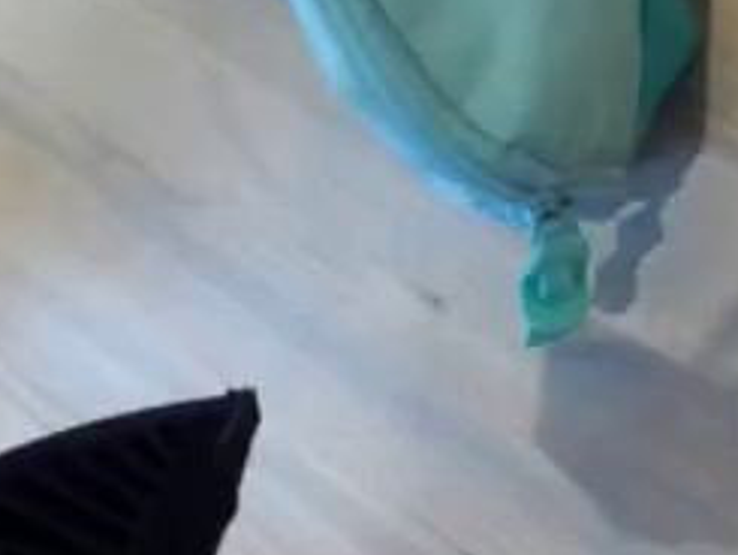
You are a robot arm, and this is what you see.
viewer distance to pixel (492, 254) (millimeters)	304
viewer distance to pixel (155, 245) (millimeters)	376
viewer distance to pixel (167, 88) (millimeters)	364
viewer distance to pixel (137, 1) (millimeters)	366
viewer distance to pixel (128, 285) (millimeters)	386
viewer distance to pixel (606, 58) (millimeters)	229
